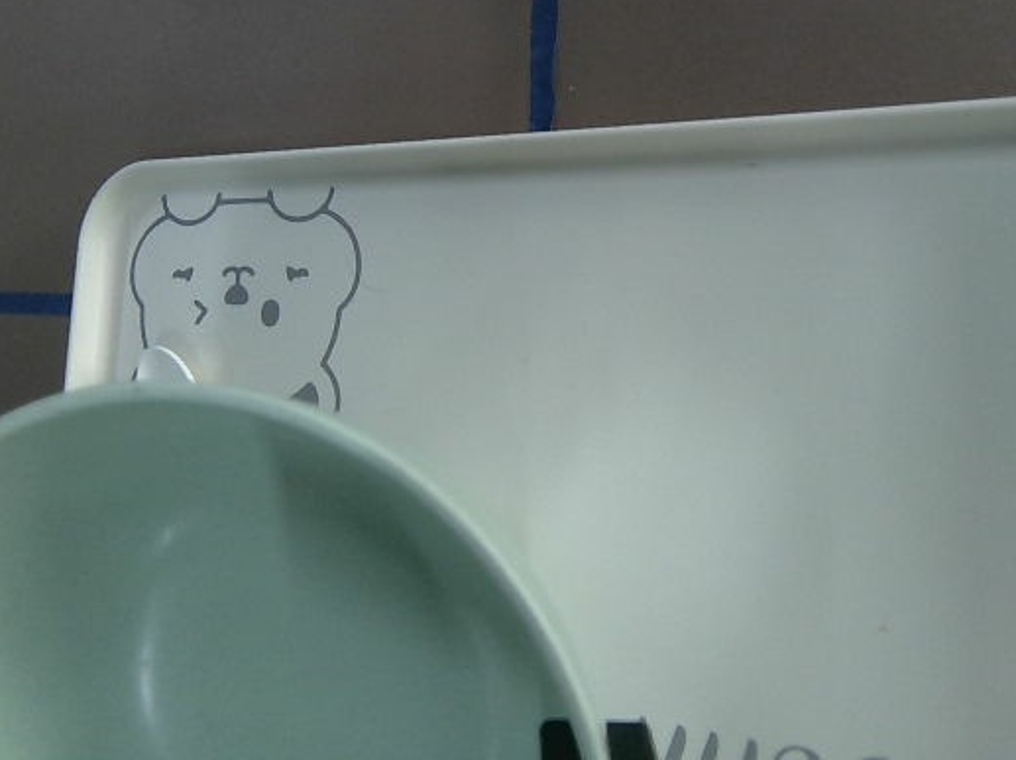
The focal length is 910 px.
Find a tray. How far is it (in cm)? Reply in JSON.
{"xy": [781, 385], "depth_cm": 27.0}
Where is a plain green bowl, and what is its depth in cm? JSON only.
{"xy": [138, 568], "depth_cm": 19.1}
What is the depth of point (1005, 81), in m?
0.256
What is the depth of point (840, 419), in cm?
26.2
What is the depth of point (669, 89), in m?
0.295
